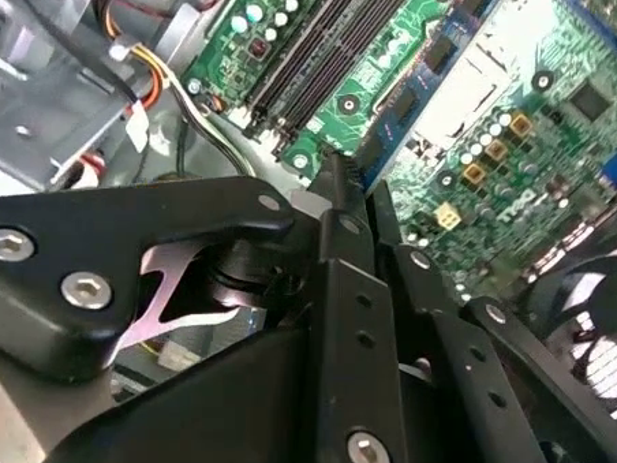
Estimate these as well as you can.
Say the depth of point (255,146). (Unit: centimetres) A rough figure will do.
Maybe 32 centimetres.
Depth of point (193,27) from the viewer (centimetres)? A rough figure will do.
Around 29 centimetres.
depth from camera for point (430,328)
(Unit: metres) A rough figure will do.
Around 0.10 metres.
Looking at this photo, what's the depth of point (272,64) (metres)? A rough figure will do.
0.28 metres, roughly.
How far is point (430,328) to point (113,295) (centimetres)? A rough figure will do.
Just about 6 centimetres.
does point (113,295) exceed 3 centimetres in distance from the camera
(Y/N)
Y.
